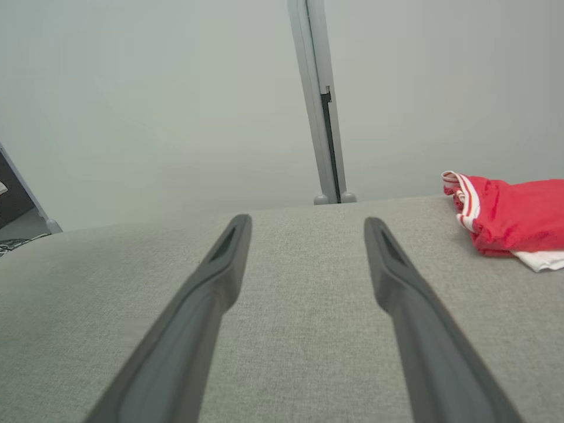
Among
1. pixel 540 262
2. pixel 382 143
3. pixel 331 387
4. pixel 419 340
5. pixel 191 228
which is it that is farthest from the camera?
pixel 382 143

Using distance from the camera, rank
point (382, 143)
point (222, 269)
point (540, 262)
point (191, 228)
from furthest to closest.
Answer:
1. point (382, 143)
2. point (191, 228)
3. point (540, 262)
4. point (222, 269)

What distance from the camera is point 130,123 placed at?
774 mm

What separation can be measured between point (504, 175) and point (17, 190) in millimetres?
2634

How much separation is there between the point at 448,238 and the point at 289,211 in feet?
0.760

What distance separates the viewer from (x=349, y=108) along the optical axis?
1.996 feet

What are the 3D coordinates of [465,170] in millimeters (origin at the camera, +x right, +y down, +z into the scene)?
(411, -92, 603)

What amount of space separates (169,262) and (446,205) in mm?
371

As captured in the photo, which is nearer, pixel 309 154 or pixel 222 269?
pixel 222 269

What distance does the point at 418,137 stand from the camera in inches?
23.53

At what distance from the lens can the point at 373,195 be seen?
27.34 inches

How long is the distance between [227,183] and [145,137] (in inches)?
9.44

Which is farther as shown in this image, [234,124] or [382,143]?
[234,124]

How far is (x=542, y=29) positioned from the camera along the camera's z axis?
44.4 cm

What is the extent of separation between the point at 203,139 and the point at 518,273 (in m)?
0.691

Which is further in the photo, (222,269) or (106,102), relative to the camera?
(106,102)

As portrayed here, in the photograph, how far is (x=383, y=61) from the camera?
54.6 cm

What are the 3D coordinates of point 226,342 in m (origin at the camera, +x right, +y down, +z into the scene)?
(-0.046, 0.109, 0.246)

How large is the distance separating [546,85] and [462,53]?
0.573ft

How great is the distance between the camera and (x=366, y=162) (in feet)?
2.155

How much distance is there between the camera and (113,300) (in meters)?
0.336

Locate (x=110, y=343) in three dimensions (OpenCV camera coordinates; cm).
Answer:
(-15.9, 12.3, 27.9)

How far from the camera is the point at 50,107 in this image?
0.817 metres
